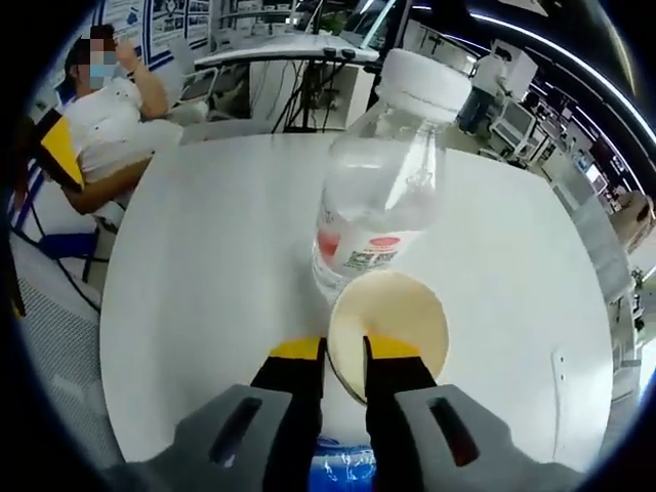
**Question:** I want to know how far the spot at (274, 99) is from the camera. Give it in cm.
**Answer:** Approximately 131.3 centimetres.

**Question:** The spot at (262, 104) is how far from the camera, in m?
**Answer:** Close to 1.347 metres.

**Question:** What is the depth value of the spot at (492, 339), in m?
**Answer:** 0.179 metres, roughly.

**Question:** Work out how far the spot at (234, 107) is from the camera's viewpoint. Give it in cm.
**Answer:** Approximately 156.8 centimetres.

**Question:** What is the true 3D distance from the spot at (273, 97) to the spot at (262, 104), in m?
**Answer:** Estimated: 0.105 metres.

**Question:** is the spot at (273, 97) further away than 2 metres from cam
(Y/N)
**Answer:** N

